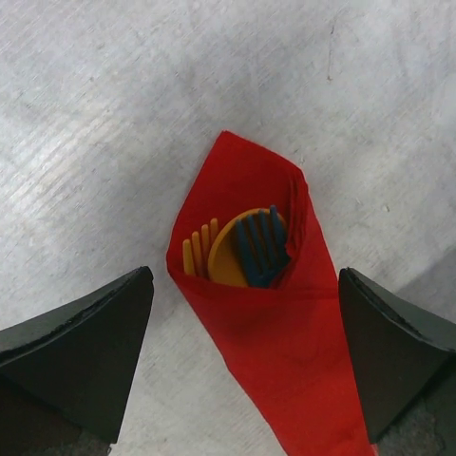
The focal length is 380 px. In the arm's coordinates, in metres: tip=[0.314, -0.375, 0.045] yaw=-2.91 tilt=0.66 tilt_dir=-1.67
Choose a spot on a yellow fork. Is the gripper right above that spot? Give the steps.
Yellow fork: at (197, 251)
Going straight down, the gripper lands at: (241, 265)
Gap right in the image ≈ -0.019 m
Gap up in the image ≈ 0.008 m
Image right, in the arm's axes = (cos(yaw), sin(yaw)) = (cos(-2.91), sin(-2.91)) = (-0.973, -0.230)
Image up, in the arm's axes = (-sin(yaw), cos(yaw)) = (0.230, -0.973)
Move = gap right · image right + gap up · image up = -0.019 · (-0.973, -0.230) + 0.008 · (0.230, -0.973) = (0.020, -0.003) m
New position = tip + move = (0.314, -0.375) + (0.020, -0.003) = (0.334, -0.378) m
Distance to move = √(0.020² + (-0.003)²) = 0.02022 m
Lined up (within 0.02 m)? 0.02022 ≥ 0.02, so no
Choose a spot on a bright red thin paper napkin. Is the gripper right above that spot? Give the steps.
Bright red thin paper napkin: at (278, 337)
Going straight down, the gripper lands at: (241, 265)
Gap right in the image ≈ 0.015 m
Gap up in the image ≈ -0.032 m
Image right, in the arm's axes = (cos(yaw), sin(yaw)) = (cos(-2.91), sin(-2.91)) = (-0.973, -0.230)
Image up, in the arm's axes = (-sin(yaw), cos(yaw)) = (0.230, -0.973)
Move = gap right · image right + gap up · image up = 0.015 · (-0.973, -0.230) + (-0.032) · (0.230, -0.973) = (-0.022, 0.028) m
New position = tip + move = (0.314, -0.375) + (-0.022, 0.028) = (0.292, -0.347) m
Distance to move = √((-0.022)² + 0.028²) = 0.036 m
Lined up (within 0.02 m)? 0.036 ≥ 0.02, so no
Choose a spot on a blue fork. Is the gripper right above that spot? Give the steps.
Blue fork: at (264, 258)
Going straight down, the gripper lands at: (241, 265)
Gap right in the image ≈ 0.010 m
Gap up in the image ≈ 0.003 m
Image right, in the arm's axes = (cos(yaw), sin(yaw)) = (cos(-2.91), sin(-2.91)) = (-0.973, -0.230)
Image up, in the arm's axes = (-sin(yaw), cos(yaw)) = (0.230, -0.973)
Move = gap right · image right + gap up · image up = 0.010 · (-0.973, -0.230) + 0.003 · (0.230, -0.973) = (-0.009, -0.005) m
New position = tip + move = (0.314, -0.375) + (-0.009, -0.005) = (0.305, -0.380) m
Distance to move = √((-0.009)² + (-0.005)²) = 0.010 m
Lined up (within 0.02 m)? 0.010 < 0.02, so yes
